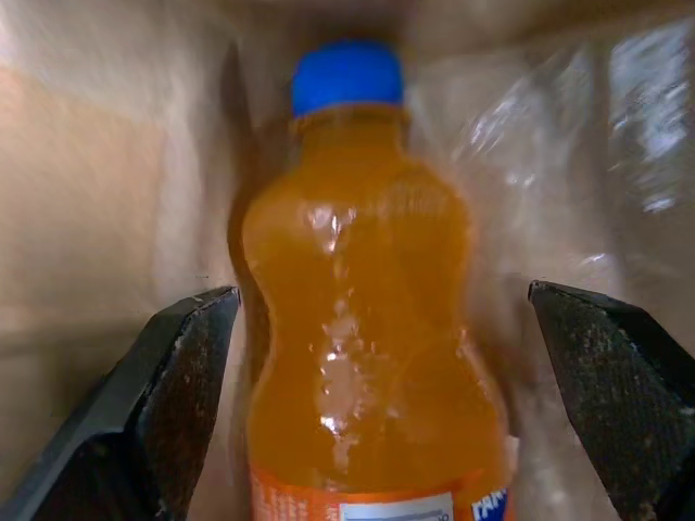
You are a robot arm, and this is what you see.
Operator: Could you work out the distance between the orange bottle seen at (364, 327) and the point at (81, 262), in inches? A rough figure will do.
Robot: Just about 2 in.
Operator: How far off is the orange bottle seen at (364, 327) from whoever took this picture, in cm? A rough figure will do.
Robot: I'd estimate 9 cm.
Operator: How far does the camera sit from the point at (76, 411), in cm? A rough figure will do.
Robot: Its depth is about 6 cm.
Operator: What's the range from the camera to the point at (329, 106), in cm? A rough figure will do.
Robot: That's 9 cm.
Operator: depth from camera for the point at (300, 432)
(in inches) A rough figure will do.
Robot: Depth: 3 in.
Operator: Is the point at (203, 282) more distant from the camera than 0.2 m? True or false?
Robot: False
